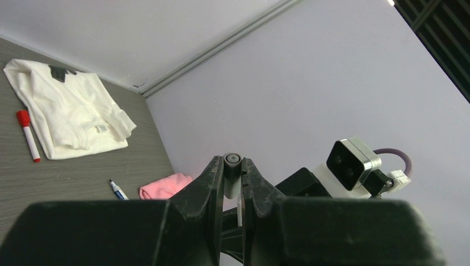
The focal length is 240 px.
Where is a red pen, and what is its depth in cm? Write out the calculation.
Pixel: (21, 114)
Endpoints: (20, 110), (39, 161)
Span in the image = √((39 − 20)² + (161 − 110)²) = 54 px
Actual span ≈ 10.5 cm
Distance = focal length × actual span ÷ span in the image = 240 × 10.5 ÷ 54 = 46.7 cm
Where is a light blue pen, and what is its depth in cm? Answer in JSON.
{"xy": [118, 191], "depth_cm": 56.9}
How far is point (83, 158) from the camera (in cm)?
53.9
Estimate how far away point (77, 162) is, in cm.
52.0
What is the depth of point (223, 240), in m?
0.195
